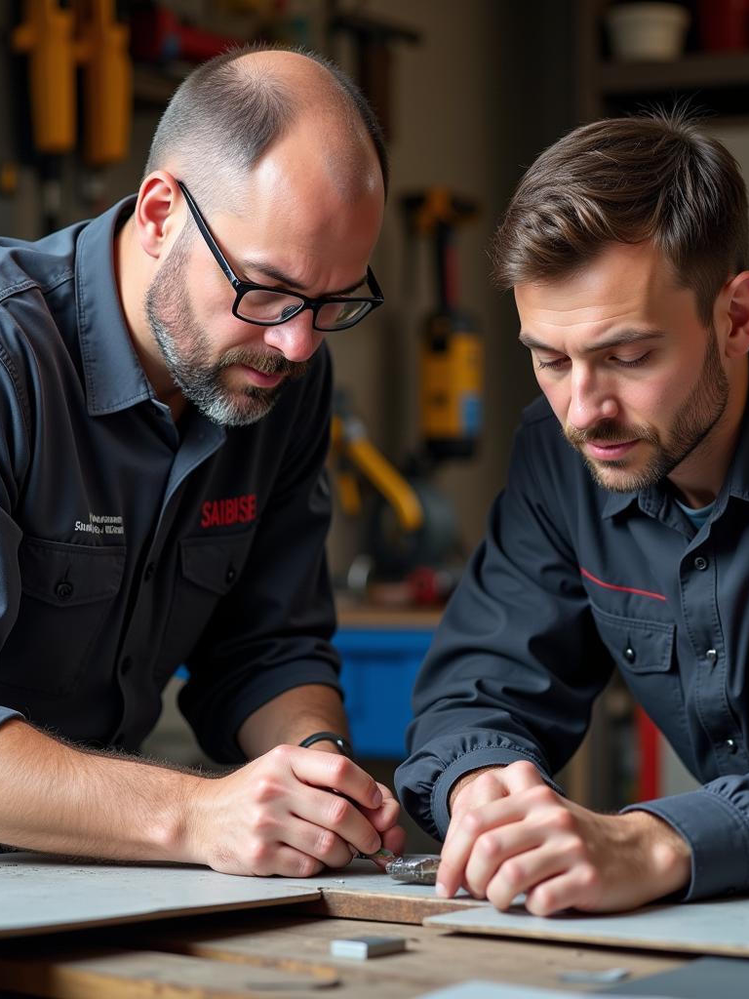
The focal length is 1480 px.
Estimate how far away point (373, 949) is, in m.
1.05
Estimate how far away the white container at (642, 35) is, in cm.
390.8
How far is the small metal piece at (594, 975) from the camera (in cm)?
97.2
